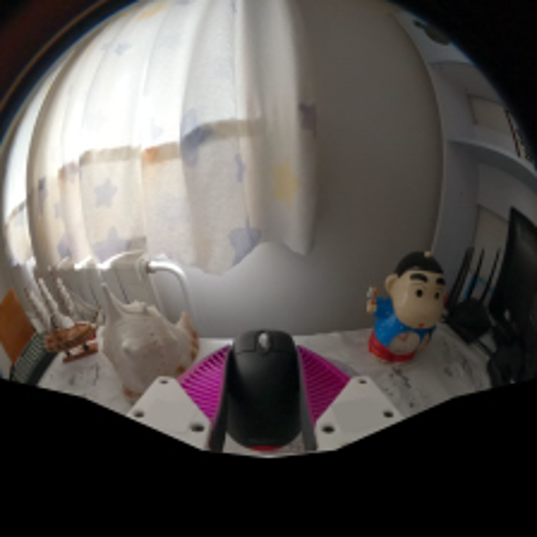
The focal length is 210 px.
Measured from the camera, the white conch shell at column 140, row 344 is 0.26 m away.
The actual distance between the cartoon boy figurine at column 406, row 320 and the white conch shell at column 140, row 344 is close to 0.42 m.
